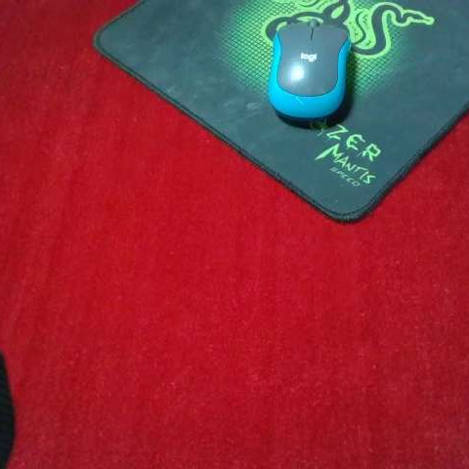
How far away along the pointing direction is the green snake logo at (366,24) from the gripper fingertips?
41.1 cm

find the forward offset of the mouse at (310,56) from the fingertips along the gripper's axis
33.5 cm

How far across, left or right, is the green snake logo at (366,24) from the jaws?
Right 10.7 cm

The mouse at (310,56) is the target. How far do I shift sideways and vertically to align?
Right 5.2 cm, up 2.9 cm

